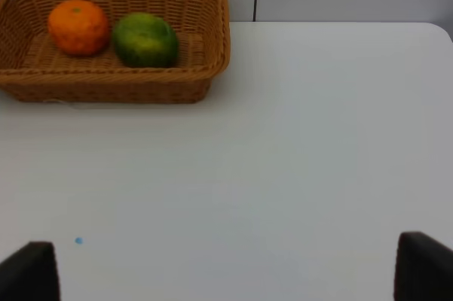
[request] Is the tan basket at (99, 86) found on the right side of the jaws from the camera's view? Write 1 for yes and 0 for no.
[reply] 0
[request] Along the line the hand is pointing, how far ahead of the fingertips does the tan basket at (99, 86) lie? Answer in meters.
[reply] 0.394 metres.
